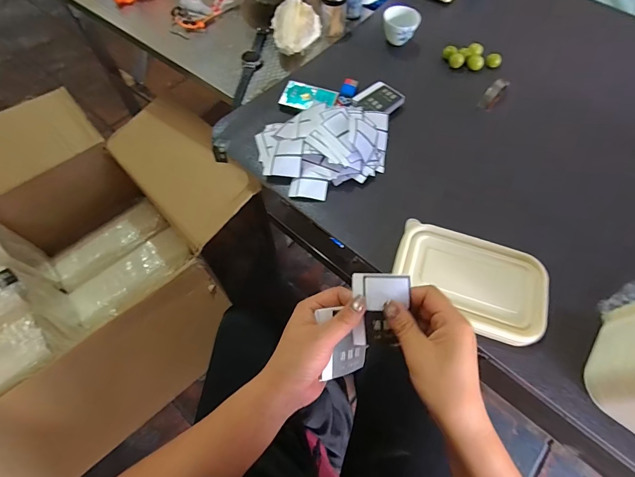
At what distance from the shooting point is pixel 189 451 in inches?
12.14

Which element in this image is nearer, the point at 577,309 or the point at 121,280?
the point at 577,309

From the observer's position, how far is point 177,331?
70.4 cm

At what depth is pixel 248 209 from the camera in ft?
3.40

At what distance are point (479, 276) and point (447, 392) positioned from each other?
0.21 m

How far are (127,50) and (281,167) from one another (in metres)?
0.71

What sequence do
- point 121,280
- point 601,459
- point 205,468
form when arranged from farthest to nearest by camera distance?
point 121,280 → point 601,459 → point 205,468

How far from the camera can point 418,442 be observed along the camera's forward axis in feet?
1.43

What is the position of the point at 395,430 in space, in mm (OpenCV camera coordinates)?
(102, 251, 453)

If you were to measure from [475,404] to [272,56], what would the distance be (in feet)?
1.99

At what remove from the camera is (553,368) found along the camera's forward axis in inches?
15.89

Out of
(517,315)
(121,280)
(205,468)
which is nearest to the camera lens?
(205,468)

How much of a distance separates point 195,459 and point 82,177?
0.75m

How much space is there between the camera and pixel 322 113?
0.50 metres

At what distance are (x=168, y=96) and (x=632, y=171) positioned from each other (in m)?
0.96

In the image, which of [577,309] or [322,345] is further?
[577,309]

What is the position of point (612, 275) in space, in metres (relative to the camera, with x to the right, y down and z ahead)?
(0.383, 0.048, 0.450)

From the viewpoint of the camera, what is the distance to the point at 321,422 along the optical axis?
2.289 ft

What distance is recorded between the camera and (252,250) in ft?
3.50

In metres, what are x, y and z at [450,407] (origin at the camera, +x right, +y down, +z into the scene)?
(0.106, 0.134, 0.276)

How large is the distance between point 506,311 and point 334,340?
0.24m

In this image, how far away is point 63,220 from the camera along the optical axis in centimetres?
84.8
